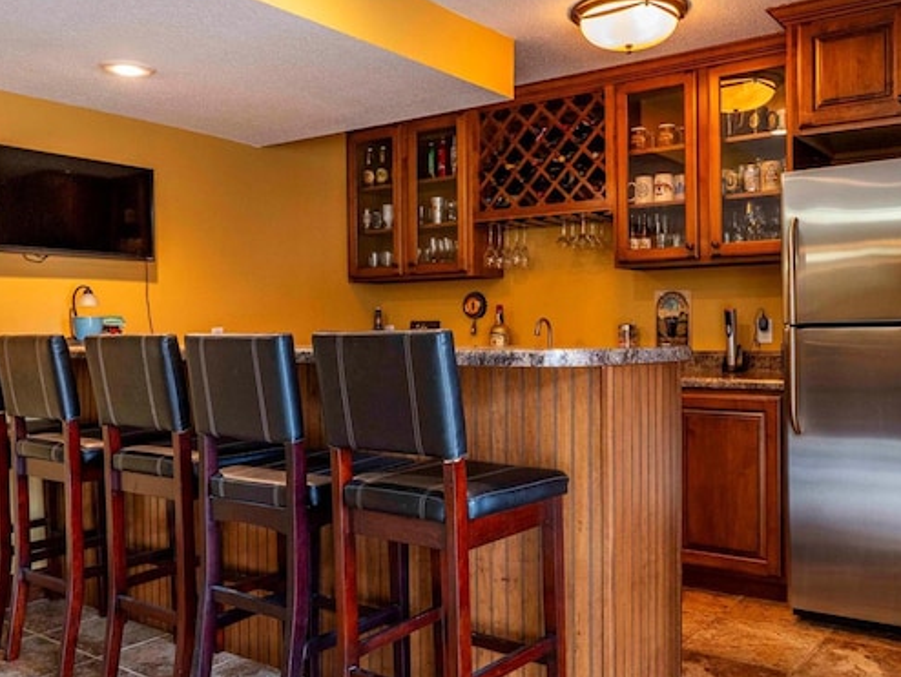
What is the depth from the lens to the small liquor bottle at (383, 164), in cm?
469.1
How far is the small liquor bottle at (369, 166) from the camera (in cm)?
475.0
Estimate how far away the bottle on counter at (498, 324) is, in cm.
452.7
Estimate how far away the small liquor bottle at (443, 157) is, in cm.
443.4
